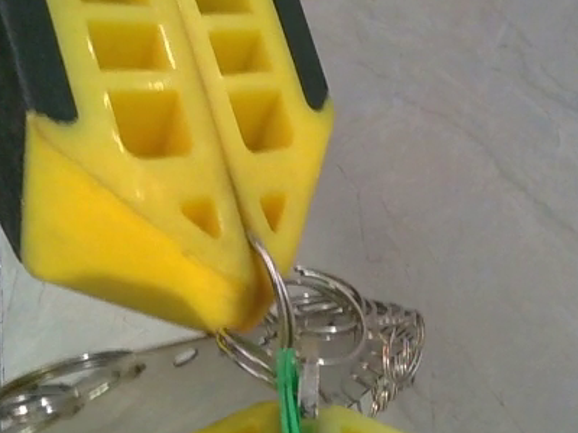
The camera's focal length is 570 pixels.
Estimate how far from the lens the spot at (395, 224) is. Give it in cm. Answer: 38.4
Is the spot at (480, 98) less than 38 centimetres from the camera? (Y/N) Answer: N.
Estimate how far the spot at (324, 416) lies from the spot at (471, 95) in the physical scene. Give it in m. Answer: 0.449
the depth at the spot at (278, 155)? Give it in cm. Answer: 9.0
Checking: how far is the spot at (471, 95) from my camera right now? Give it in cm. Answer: 48.5
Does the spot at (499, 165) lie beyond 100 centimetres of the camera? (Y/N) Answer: N.
